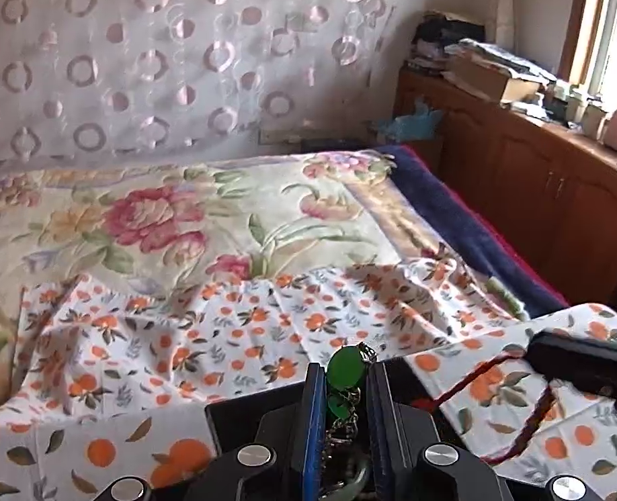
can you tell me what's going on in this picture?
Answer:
a dark gripper is holding a chain with round green pieces over a black box, with flowery bedding, a curtain and wooden cabinets behind it.
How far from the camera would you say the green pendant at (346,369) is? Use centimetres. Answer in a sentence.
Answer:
Measured from the camera, the green pendant at (346,369) is 12 cm away.
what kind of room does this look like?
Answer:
it looks like a bedroom, with a big bed covered in floral blankets.
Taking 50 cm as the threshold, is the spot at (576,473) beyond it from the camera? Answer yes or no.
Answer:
No.
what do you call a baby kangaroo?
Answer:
a baby kangaroo is called a joey.
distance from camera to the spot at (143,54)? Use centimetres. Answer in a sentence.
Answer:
The spot at (143,54) sits 160 cm from the camera.
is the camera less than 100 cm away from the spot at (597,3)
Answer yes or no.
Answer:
No.
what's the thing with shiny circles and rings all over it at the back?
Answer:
it's a pale curtain with a circle pattern.
